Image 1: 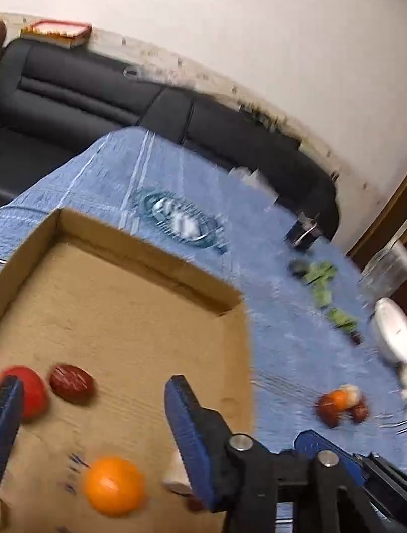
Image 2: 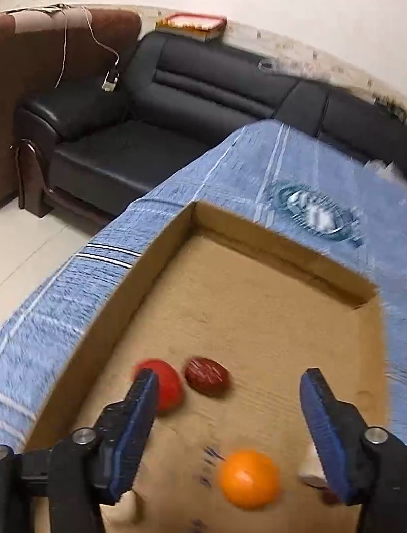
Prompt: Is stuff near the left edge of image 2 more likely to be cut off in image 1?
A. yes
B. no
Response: A. yes

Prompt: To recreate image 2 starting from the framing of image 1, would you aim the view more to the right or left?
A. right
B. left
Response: B. left

